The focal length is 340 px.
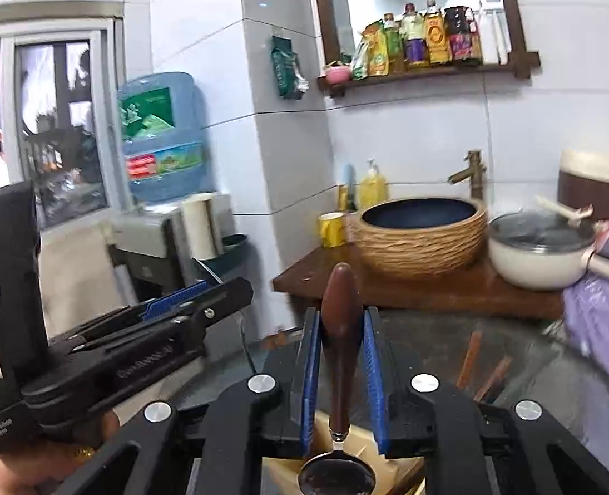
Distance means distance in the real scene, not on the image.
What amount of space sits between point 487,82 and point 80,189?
4.669ft

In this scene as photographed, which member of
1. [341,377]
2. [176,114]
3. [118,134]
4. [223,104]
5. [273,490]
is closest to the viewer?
[341,377]

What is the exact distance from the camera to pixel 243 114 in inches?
37.17

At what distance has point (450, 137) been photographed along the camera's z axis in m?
1.022

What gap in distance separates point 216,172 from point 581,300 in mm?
1100

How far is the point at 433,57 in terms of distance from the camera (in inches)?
34.70

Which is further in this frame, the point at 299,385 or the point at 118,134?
the point at 118,134

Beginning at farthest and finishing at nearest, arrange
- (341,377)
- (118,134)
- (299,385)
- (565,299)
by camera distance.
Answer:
(118,134), (565,299), (341,377), (299,385)

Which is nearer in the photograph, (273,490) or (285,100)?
(273,490)

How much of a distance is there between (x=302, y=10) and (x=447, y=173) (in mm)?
808

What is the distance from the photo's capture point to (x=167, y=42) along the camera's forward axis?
1.026 m

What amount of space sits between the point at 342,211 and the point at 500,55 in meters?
0.769

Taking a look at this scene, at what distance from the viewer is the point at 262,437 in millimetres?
71

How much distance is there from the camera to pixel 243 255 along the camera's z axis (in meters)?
1.015

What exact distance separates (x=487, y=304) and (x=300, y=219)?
66.2 centimetres

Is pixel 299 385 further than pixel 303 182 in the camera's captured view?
No

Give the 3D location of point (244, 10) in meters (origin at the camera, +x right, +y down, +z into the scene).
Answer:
(-0.197, -0.691, 0.824)

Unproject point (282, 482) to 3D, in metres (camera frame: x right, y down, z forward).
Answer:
(-0.026, 0.211, 0.255)

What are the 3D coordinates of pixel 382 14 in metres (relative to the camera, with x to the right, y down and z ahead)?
(0.257, -0.823, 0.983)

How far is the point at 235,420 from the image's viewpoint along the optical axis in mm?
70

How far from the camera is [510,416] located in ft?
0.205

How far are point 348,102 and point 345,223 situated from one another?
446 millimetres

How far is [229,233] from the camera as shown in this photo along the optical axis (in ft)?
3.597
